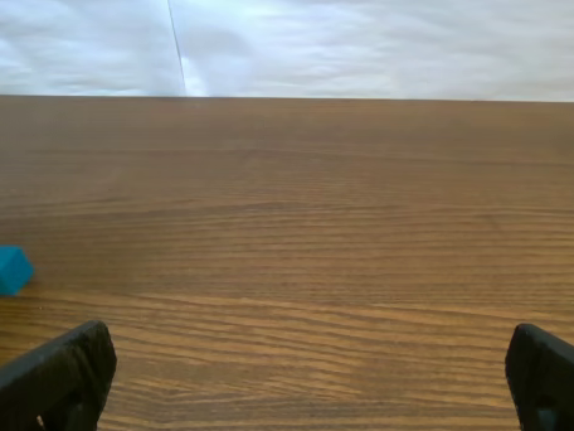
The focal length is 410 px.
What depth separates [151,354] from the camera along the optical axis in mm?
271

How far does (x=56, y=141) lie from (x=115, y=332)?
1.114 ft

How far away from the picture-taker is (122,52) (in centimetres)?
59.8

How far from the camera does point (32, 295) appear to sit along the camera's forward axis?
1.057 feet

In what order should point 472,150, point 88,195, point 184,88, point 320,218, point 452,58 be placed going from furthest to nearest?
1. point 184,88
2. point 452,58
3. point 472,150
4. point 88,195
5. point 320,218

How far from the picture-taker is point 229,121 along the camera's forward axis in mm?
550

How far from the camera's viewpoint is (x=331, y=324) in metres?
0.286

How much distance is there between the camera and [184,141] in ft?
1.672

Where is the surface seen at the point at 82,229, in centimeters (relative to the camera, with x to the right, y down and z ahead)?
(-18.6, 1.3, 38.4)

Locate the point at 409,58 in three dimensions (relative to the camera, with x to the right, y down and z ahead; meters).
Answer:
(0.166, -0.212, 0.549)

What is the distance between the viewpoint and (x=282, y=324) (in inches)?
11.36

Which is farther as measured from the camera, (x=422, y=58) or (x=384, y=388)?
(x=422, y=58)

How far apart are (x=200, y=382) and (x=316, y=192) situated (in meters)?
0.221

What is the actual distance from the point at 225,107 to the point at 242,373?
1.368ft

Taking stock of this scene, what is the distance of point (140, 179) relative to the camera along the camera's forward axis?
0.446 meters

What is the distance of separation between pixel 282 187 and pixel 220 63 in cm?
26.5
